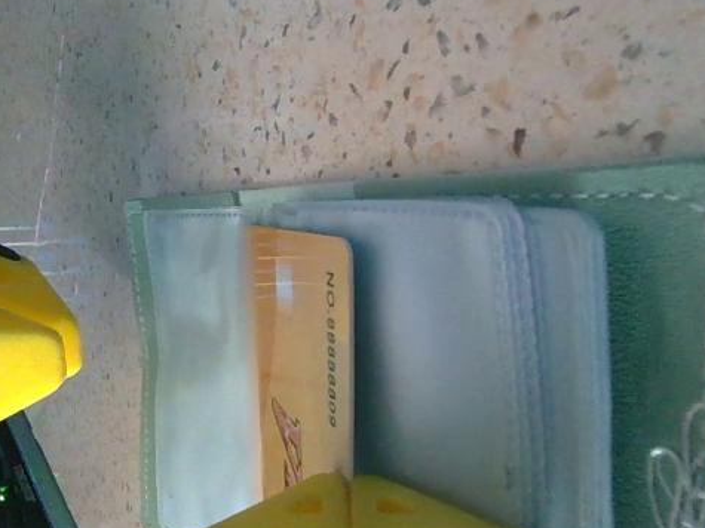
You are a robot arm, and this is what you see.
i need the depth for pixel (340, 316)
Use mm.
The camera is 89 mm from pixel (340, 316).

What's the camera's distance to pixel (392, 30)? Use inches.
Depth: 3.7 in.

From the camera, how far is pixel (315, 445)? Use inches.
3.8 in from the camera.

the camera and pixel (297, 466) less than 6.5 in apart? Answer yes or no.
yes

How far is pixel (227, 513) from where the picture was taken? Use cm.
The depth is 14.3 cm.

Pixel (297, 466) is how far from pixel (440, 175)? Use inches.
Around 2.2 in.

